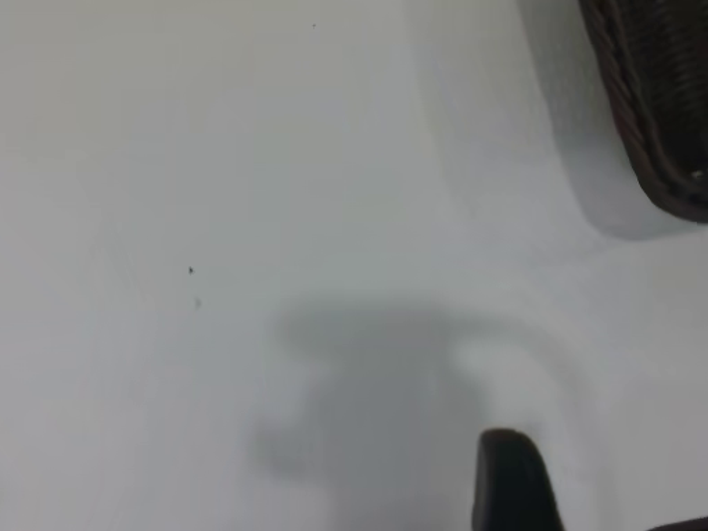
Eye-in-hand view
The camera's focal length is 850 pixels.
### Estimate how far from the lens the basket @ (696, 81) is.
The z-distance from the camera to the basket @ (696, 81) is 493 mm.

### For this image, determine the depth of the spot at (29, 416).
The image puts the spot at (29, 416) at a depth of 516 mm.

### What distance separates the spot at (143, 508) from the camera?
From the viewpoint of this photo, the spot at (143, 508) is 506 mm away.

